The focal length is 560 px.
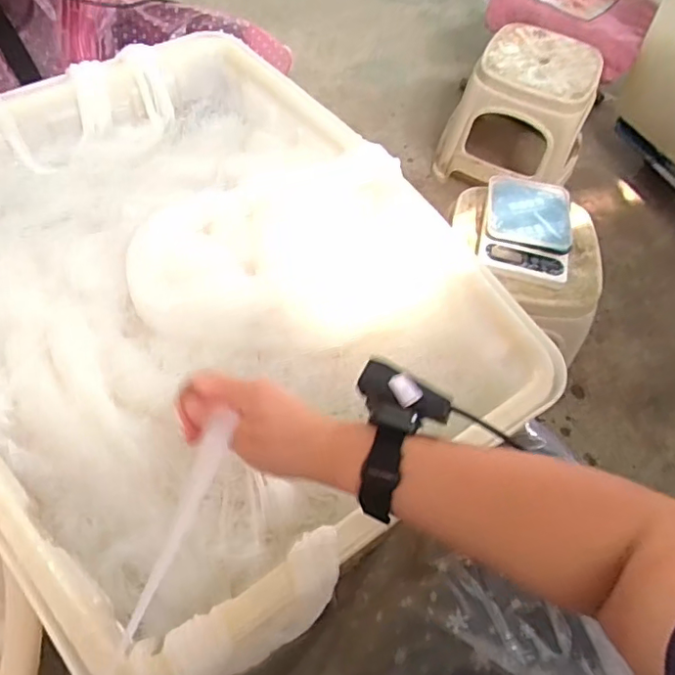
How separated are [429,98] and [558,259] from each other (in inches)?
29.39

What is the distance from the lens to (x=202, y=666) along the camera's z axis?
1.294 ft

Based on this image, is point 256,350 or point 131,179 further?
point 131,179

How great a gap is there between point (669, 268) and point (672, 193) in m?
0.163

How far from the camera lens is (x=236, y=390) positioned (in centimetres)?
41.1

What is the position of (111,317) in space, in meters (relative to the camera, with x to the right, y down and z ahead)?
(-0.244, -0.022, 0.605)

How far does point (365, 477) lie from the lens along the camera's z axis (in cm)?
39.3

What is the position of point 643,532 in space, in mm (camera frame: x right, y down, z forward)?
(180, 115, 331)

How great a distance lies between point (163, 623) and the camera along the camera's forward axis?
46.7 cm

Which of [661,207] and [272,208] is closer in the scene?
[272,208]

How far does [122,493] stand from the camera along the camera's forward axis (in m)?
0.521

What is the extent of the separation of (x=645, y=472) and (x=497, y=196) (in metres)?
0.531

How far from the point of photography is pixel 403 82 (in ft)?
4.757

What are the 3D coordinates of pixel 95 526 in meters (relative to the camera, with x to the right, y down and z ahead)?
(-0.216, 0.168, 0.501)

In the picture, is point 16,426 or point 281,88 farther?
point 281,88

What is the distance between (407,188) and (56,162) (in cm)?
45.3

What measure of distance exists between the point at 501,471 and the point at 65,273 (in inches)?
20.24

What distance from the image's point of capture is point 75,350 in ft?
1.876

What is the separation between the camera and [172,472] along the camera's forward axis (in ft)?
1.760

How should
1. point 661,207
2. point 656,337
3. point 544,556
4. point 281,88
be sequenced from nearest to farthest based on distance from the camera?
point 544,556 < point 281,88 < point 656,337 < point 661,207

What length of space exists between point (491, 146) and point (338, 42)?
0.533m

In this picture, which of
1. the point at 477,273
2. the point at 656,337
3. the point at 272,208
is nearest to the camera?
the point at 477,273

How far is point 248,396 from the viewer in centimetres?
41.1
